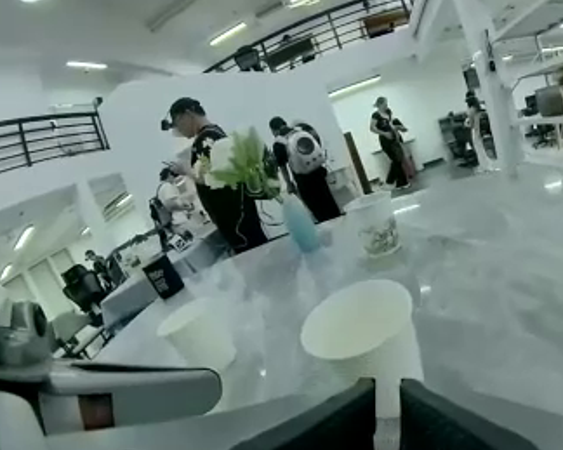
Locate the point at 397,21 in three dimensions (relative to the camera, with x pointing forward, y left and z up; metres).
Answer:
(4.051, -1.809, 3.924)

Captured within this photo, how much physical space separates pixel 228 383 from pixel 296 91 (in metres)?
3.963

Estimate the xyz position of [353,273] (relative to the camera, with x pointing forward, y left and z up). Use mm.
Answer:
(370, -102, -71)

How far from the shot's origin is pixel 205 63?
20.344ft

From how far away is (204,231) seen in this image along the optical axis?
209.3 cm

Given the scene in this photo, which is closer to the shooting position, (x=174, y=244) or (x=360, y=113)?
(x=174, y=244)

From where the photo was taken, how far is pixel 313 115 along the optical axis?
364.2cm

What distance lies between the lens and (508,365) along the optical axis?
0.114m

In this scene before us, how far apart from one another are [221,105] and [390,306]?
4237 millimetres

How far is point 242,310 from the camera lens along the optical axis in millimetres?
440

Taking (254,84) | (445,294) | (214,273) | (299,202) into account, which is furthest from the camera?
(254,84)

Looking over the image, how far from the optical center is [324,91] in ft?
11.795

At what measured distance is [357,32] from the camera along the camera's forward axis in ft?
14.517

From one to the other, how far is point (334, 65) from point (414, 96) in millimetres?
1668

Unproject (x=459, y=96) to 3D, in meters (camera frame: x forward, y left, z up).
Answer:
(4.227, -3.319, 2.752)

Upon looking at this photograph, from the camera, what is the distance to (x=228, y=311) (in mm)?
460

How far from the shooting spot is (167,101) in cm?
406.5

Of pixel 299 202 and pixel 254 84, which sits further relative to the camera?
pixel 254 84

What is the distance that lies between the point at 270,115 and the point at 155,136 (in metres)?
1.862

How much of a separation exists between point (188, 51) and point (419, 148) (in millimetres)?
5920

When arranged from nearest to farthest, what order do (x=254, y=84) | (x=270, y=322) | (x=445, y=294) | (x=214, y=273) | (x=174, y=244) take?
(x=445, y=294) < (x=270, y=322) < (x=214, y=273) < (x=174, y=244) < (x=254, y=84)

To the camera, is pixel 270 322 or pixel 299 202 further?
pixel 299 202

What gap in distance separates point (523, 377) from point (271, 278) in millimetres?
447
